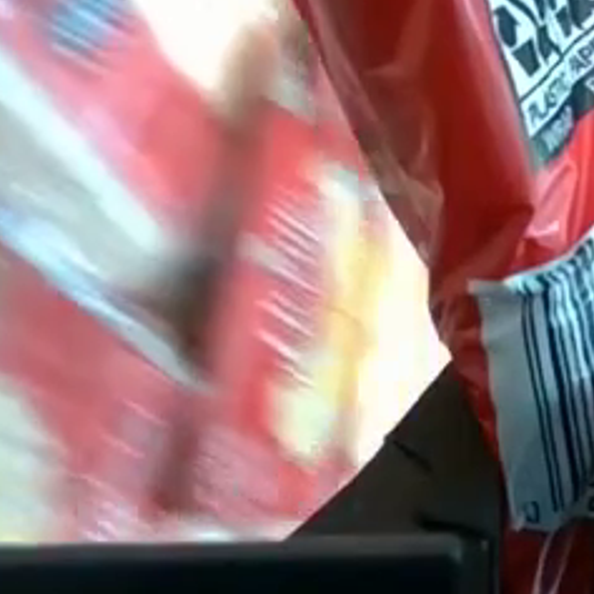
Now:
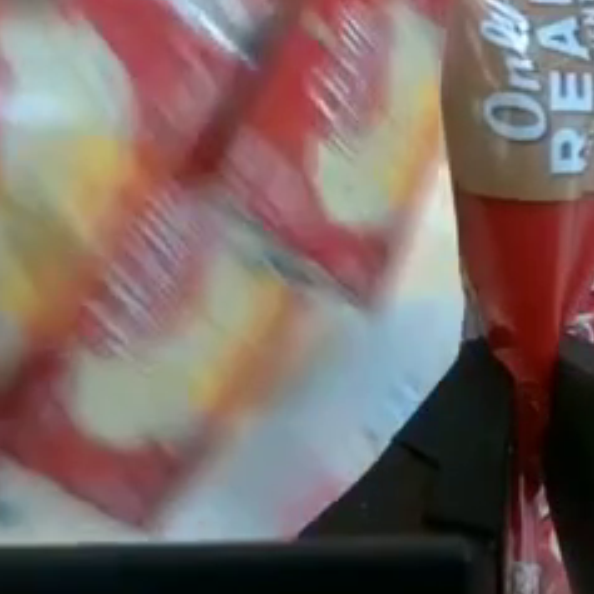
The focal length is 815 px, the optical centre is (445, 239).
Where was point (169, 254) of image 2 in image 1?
hidden
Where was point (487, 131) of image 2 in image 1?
moved
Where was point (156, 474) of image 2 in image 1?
out of view
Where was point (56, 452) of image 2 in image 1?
out of view
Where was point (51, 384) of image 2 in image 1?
out of view
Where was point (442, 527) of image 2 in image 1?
on the gripper
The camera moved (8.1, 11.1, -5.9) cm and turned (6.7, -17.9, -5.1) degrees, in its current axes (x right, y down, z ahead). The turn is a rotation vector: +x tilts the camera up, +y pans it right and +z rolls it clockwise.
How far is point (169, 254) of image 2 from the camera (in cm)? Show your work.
Match in image 1: hidden, so can't triangulate
Estimated depth ≈ 31.1 cm
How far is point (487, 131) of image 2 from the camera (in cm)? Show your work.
Match in image 1: it moved, so can't triangulate
Estimated depth ≈ 10.0 cm
